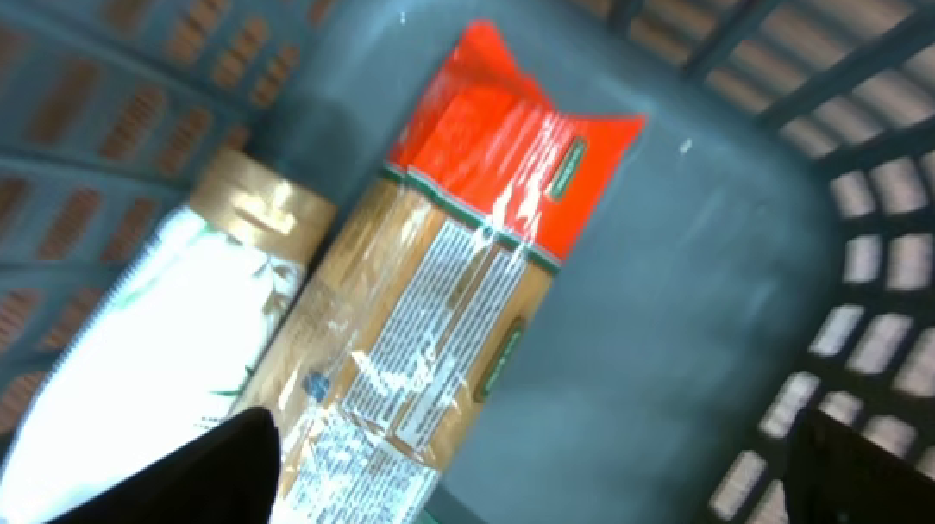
The lateral offset of the basket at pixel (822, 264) from the gripper fingertips is 0.12 meters right.
In the pointing direction, the distance still to close between the jaws and the basket is 0.13 meters.
